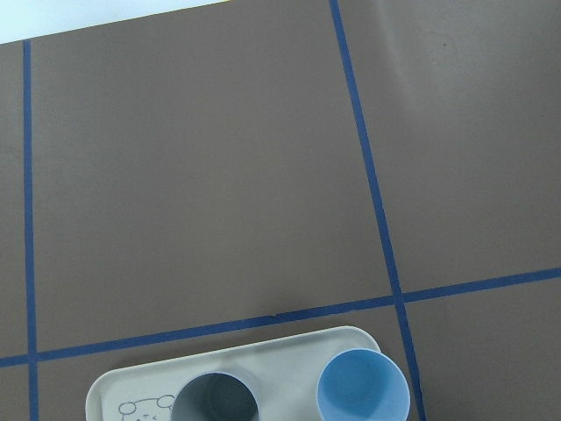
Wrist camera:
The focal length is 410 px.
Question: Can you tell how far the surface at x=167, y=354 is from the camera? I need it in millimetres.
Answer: Roughly 435 mm from the viewpoint.

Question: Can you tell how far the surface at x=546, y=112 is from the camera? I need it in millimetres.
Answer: Roughly 466 mm from the viewpoint.

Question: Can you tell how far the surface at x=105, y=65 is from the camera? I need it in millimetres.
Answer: Roughly 515 mm from the viewpoint.

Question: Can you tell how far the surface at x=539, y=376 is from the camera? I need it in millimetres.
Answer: Roughly 408 mm from the viewpoint.

